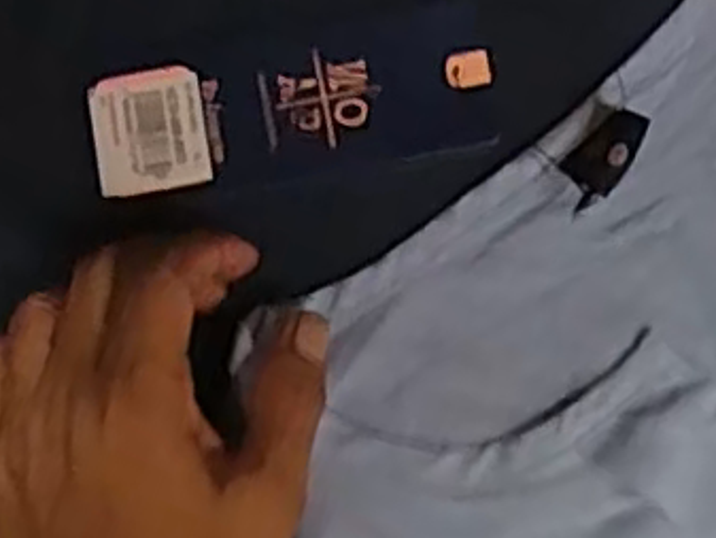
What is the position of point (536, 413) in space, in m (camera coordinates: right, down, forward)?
(0.051, 0.041, 0.356)

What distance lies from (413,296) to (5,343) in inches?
4.49

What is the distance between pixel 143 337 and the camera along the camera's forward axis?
313 mm

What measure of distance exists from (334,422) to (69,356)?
0.250 ft

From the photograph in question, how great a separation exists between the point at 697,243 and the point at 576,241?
0.035 metres

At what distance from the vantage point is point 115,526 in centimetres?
30.7

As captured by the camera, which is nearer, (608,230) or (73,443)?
(73,443)

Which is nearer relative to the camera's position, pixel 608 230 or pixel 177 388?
pixel 177 388

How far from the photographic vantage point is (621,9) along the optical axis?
0.367 m

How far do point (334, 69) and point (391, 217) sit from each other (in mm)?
47

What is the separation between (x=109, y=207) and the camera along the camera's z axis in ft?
1.176

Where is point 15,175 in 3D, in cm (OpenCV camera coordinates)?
(-9.9, -2.7, 35.8)

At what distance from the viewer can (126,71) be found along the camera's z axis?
1.194 feet

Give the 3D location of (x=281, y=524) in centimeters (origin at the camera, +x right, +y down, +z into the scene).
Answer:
(-1.9, 6.5, 32.0)

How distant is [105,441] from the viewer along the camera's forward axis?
0.309 m

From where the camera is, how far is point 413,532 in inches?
13.55

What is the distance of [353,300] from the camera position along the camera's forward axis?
0.354 m

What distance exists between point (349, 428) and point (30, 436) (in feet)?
0.286

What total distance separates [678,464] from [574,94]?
0.109m

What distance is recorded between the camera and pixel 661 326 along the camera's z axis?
355 mm
